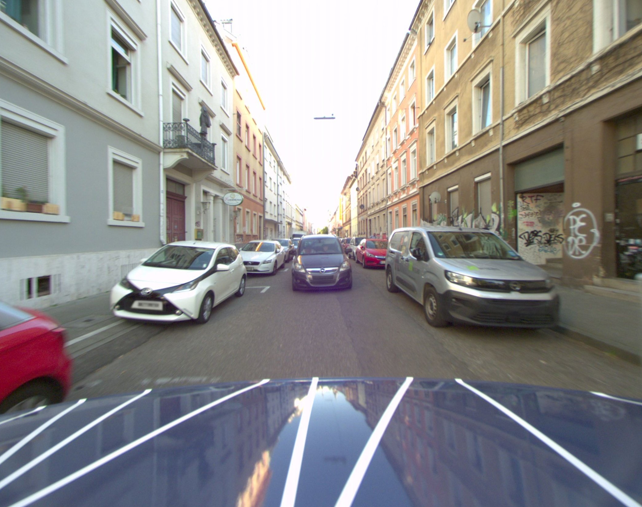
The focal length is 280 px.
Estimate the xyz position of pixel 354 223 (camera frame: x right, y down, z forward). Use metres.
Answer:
(6.42, -5.90, 53.53)

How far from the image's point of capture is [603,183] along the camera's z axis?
615 cm

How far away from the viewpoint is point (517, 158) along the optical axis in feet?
28.6

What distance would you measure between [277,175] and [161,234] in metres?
26.9

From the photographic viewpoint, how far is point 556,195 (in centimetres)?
909

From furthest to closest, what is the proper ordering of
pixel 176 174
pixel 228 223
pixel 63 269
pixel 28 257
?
pixel 228 223, pixel 176 174, pixel 63 269, pixel 28 257

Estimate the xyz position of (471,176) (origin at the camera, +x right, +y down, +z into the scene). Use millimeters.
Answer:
(6197, -3211, 11484)

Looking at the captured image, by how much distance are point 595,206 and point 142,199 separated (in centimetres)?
1215

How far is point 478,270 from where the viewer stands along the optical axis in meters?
4.64

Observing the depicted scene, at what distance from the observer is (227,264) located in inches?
256

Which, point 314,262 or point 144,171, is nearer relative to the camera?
point 314,262

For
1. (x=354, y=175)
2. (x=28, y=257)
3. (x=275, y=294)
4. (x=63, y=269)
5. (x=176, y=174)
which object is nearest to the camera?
(x=28, y=257)

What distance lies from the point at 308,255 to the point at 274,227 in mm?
23938

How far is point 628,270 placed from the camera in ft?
20.0

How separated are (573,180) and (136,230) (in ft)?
39.2

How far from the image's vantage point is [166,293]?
15.5ft

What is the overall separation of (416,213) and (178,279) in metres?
17.0

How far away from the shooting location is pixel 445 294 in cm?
443

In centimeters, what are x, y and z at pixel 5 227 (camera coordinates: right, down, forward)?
(-567, -47, 489)

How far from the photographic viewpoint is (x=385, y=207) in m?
26.7

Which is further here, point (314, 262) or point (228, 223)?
point (228, 223)

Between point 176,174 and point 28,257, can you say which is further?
point 176,174

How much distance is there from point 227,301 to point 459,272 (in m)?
4.82
